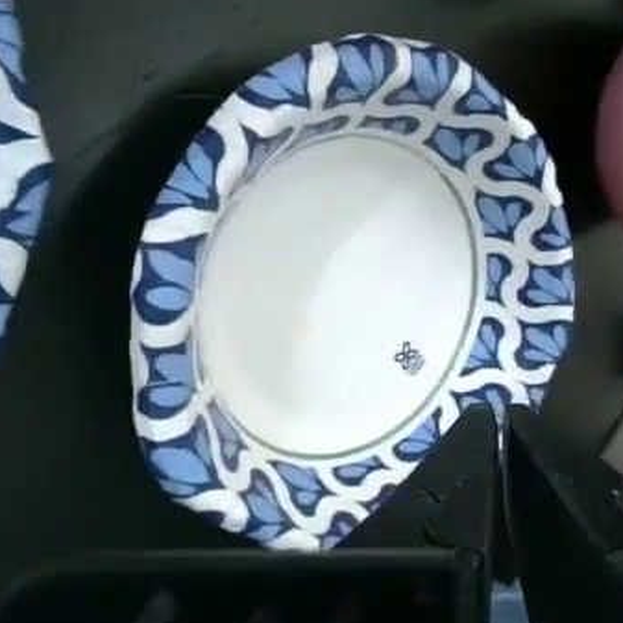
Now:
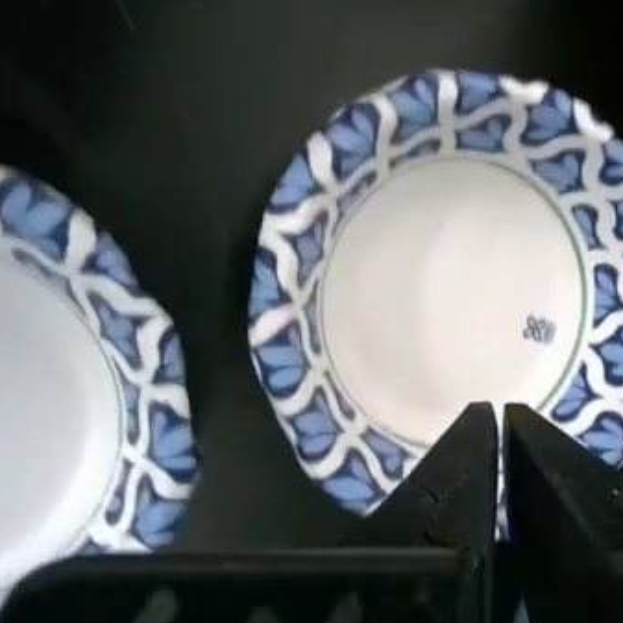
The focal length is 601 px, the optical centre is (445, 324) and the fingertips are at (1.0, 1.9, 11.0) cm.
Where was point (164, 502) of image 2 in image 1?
out of view
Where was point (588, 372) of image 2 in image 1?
[442, 418]
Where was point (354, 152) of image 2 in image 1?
[354, 85]
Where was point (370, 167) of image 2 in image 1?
[350, 111]
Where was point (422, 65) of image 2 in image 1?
[437, 41]
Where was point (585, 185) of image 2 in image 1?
[514, 237]
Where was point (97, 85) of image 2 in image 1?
out of view
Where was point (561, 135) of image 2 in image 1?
[521, 181]
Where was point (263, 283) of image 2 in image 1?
[194, 174]
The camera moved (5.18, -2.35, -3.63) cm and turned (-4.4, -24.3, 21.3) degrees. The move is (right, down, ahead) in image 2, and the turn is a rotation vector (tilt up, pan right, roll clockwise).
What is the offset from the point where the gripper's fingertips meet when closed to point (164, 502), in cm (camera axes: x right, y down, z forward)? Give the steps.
Same point in image 1: out of view, so can't triangulate
Depth by eye: about 19.5 cm
Right of the camera = (x - centre x) * depth / focal length = (164 - 445) * 19.5 / 601 = -9.1 cm
Down from the camera = (y - centre y) * depth / focal length = (502 - 324) * 19.5 / 601 = 5.8 cm
From the fingertips = (right, down, depth) - fingertips = (-9.1, 5.8, 19.5) - (1.0, 1.9, 11.0) = (-10.1, 3.9, 8.5) cm
Between the fingers? no
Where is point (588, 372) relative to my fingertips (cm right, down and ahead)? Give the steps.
Same point in image 1: (442, 418)
Lens distortion: small
Without the rotation = (442, 418) rotated by (4.4, 24.3, -21.3) degrees = (736, 322)
Parallax in x = 736 - 588 = 148 px
Pixels from centre = 736 - 445 = 291 px
Depth = (focal length * move right - pixels from centre * move ahead) / parallax = (601 * 5.18 - 291 * (-3.63)) / 148 = (3113.18 - (-1056.33)) / 148 = 4169.51 / 148 = 28.2 cm
Right of the camera = (x - centre x) * depth / focal length = (588 - 445) * 28.2 / 601 = 6.7 cm
Down from the camera = (y - centre y) * depth / focal length = (372 - 324) * 28.2 / 601 = 2.3 cm
From the fingertips = (right, down, depth) - fingertips = (6.7, 2.3, 28.2) - (1.0, 1.9, 11.0) = (5.7, 0.4, 17.2) cm
Between the fingers? no
